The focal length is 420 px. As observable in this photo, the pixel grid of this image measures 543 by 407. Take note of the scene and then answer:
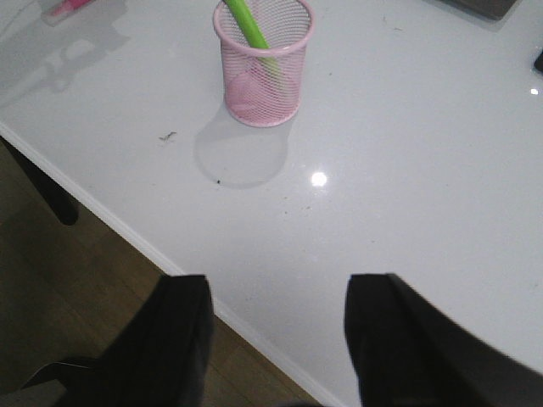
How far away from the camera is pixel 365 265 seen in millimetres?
358

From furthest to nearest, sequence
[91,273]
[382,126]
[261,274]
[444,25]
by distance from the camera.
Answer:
[91,273] → [444,25] → [382,126] → [261,274]

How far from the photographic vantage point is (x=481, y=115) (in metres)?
0.447

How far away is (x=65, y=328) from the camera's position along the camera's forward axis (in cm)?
103.9

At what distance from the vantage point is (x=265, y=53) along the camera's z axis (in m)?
0.342

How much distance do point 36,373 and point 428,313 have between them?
1071 mm

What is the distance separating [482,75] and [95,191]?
0.433 metres

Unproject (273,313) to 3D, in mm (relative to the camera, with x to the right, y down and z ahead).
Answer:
(4, 96, 335)

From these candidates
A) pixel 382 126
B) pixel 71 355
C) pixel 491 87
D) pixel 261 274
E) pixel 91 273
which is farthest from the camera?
pixel 91 273

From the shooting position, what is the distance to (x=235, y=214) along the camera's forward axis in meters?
0.379

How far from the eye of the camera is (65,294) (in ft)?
3.547

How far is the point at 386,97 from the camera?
1.500ft

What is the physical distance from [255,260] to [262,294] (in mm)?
30

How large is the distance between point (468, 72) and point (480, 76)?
1.4 centimetres

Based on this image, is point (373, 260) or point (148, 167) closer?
point (373, 260)

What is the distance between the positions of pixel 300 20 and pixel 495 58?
25.9 centimetres

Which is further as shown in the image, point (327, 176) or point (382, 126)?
point (382, 126)

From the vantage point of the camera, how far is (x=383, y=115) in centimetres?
44.4

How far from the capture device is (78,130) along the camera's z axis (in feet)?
1.384

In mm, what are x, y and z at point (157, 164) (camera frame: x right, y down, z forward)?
(-108, -28, 404)

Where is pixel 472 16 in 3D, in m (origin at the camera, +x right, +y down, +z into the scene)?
(0.255, -0.223, 0.529)

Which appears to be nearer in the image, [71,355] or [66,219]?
[71,355]

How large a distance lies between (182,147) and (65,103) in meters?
0.137
